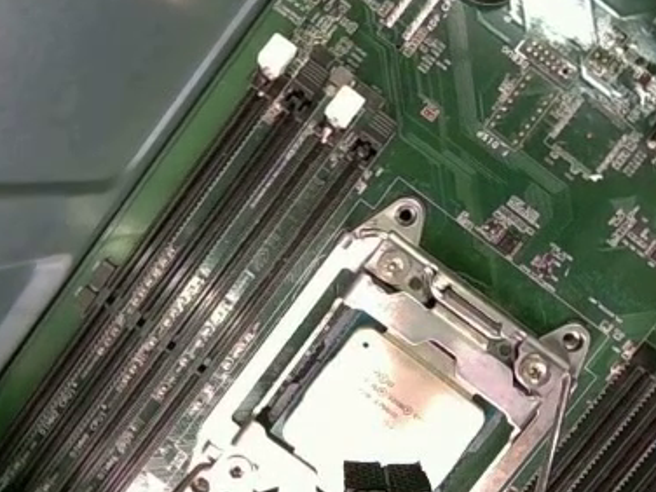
[INFO] point (417, 225) camera depth: 182 mm.
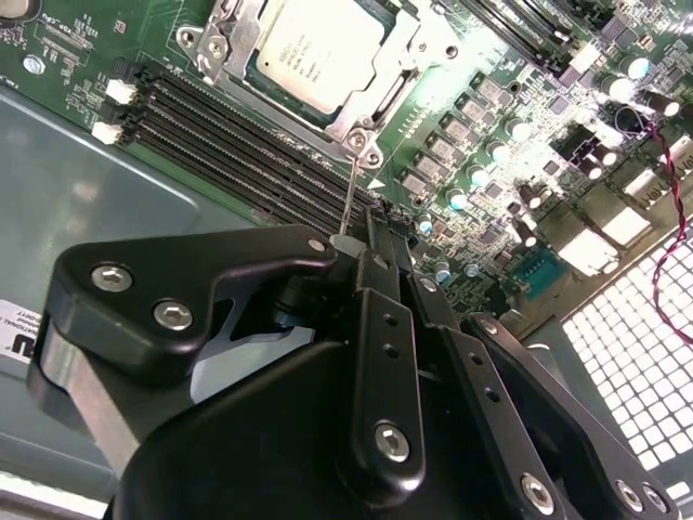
[INFO] point (36, 367) camera depth: 77 mm.
